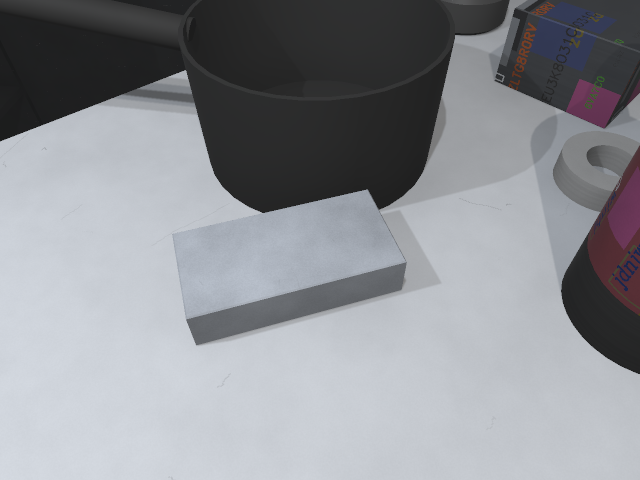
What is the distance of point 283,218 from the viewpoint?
0.984 feet

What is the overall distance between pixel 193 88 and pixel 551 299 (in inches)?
9.65

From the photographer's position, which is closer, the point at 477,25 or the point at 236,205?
the point at 236,205

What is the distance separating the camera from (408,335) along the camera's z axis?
28.0 cm

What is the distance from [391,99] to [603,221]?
123 millimetres

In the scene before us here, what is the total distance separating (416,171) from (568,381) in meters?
0.159

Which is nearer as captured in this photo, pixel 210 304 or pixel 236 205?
pixel 210 304

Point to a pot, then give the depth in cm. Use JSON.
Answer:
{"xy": [296, 61], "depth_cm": 42.3}

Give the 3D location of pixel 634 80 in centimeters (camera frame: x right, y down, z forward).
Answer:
(23.3, -11.8, 37.9)

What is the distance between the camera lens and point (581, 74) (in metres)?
0.385

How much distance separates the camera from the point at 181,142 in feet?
1.284

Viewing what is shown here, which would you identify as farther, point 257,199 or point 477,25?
point 477,25

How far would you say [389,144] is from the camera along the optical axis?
0.300 metres

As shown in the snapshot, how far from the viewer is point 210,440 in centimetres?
24.4

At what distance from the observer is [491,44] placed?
481mm

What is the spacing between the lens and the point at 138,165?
1.228 feet

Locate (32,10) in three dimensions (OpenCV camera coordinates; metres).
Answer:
(-0.178, -0.142, 0.316)

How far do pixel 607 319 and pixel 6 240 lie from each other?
356mm
